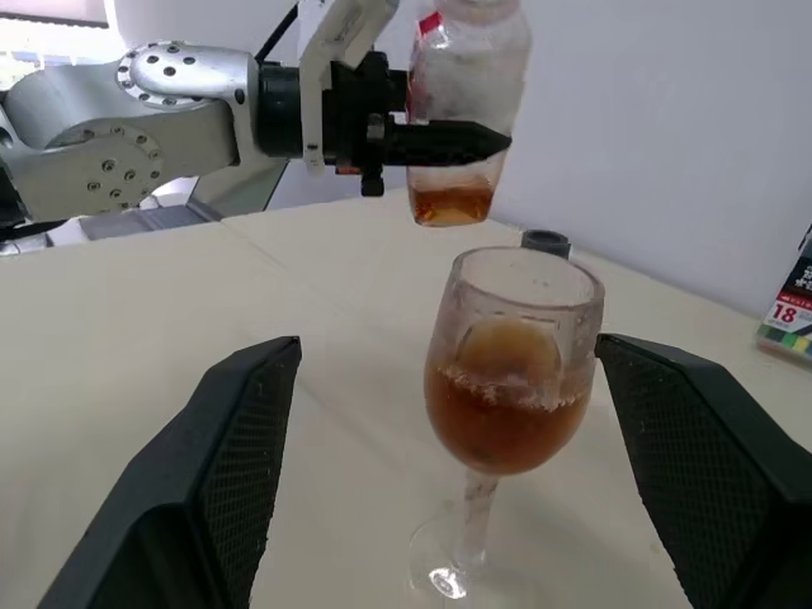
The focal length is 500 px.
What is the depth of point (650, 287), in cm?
63.2
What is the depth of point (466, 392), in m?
0.195
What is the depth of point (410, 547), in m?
0.280
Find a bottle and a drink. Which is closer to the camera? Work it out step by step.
Bottle: at (472, 43), depth: about 23.6 cm
Drink: at (503, 402), depth: about 18.9 cm
Compare the depths: 18.9 < 23.6
Answer: drink
